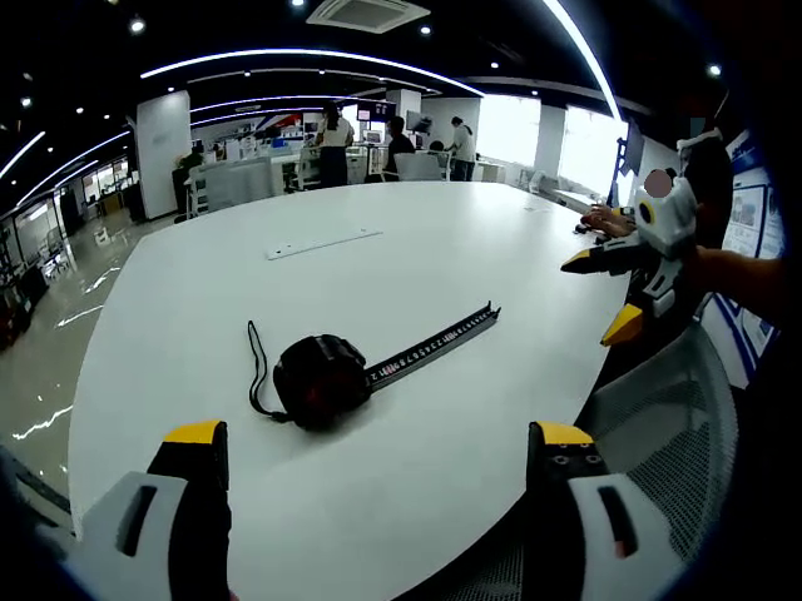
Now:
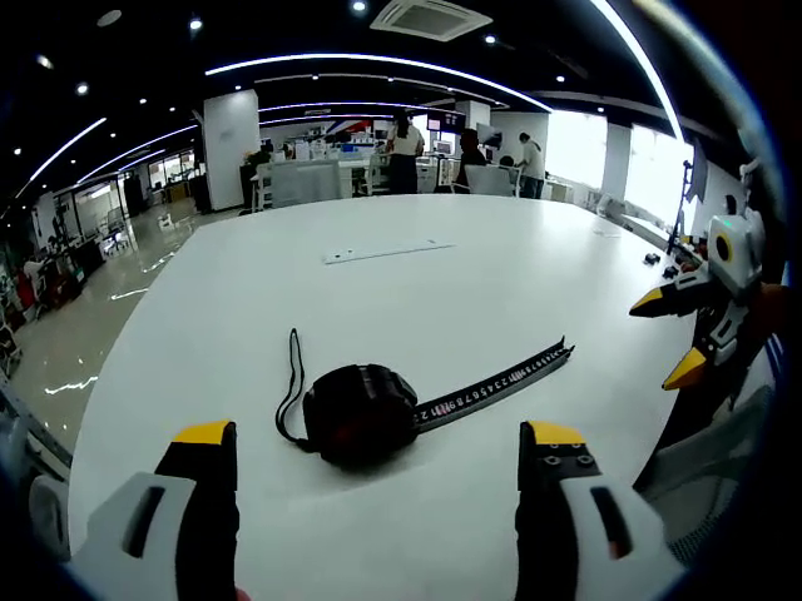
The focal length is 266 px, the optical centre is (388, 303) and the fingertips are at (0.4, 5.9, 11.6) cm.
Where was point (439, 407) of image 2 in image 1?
[385, 368]
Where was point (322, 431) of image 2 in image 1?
[294, 397]
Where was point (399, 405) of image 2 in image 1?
[353, 364]
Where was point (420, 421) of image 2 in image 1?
[371, 381]
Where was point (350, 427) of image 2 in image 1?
[317, 387]
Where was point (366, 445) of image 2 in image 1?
[330, 404]
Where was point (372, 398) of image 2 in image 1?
[330, 359]
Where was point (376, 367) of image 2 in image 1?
[329, 336]
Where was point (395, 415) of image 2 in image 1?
[350, 373]
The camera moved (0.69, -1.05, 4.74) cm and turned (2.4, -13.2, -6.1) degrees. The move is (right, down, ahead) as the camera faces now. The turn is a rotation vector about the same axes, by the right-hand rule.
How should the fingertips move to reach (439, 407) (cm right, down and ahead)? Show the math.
Match in image 1: (385, 368)
Lens distortion: too large to triangulate
Depth ≈ 23.8 cm
Right of the camera ≈ 4.8 cm
Down from the camera ≈ 10.0 cm
Offset = (right, down, depth) − fingertips = (4.8, 10.0, 23.8) − (0.4, 5.9, 11.6) = (4.4, 4.1, 12.2) cm
Between the fingers? no
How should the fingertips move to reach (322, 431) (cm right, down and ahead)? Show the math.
Match in image 1: (294, 397)
Lens distortion: too large to triangulate
Depth ≈ 16.8 cm
Right of the camera ≈ -4.7 cm
Down from the camera ≈ 9.0 cm
Offset = (right, down, depth) − fingertips = (-4.7, 9.0, 16.8) − (0.4, 5.9, 11.6) = (-5.1, 3.1, 5.2) cm
Between the fingers? no
